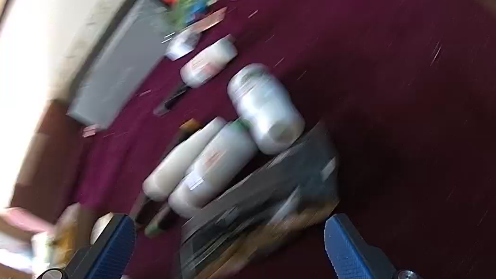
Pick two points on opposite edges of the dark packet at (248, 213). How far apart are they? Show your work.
True size ≈ 4.9 cm
Edge pixels: (230, 188), (275, 250)
Size in pixels = sqrt((275 - 230)^2 + (250 - 188)^2) = 77 px
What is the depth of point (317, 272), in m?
0.150
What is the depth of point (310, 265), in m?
0.155
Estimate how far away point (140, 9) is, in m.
0.524
